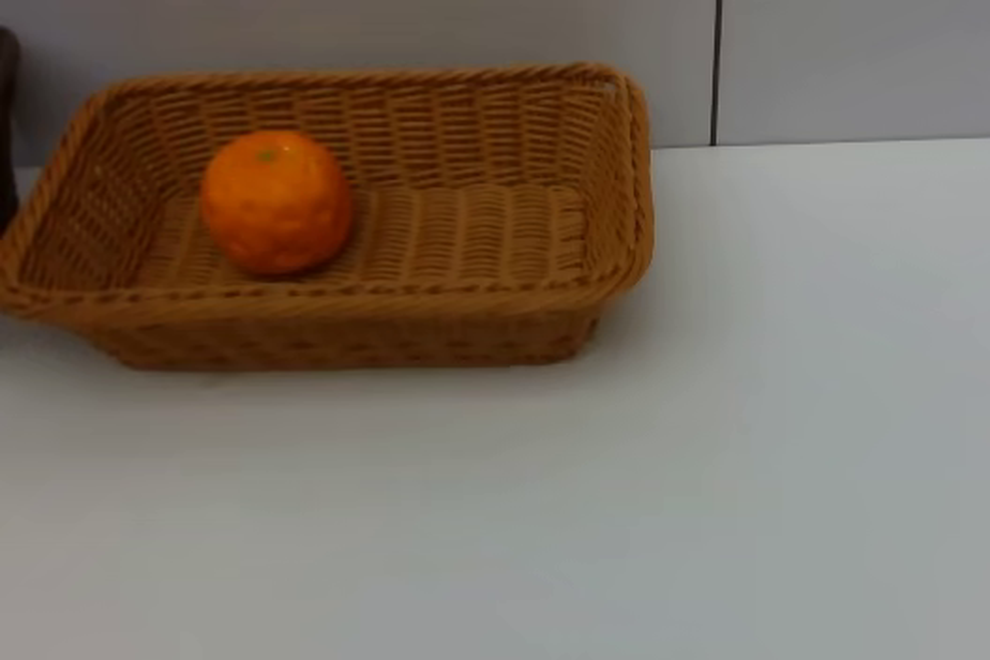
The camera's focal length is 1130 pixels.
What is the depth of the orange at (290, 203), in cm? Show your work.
Actual size ≈ 7.3 cm
Endpoints: (201, 203), (351, 203)
Size in pixels = 351 - 201 = 150 px
Distance from the camera = focal length × actual size / size in pixels = 1130 × 7.3 / 150 = 55.0 cm
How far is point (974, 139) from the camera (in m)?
0.676
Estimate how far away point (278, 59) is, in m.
0.628
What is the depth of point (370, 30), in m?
0.616
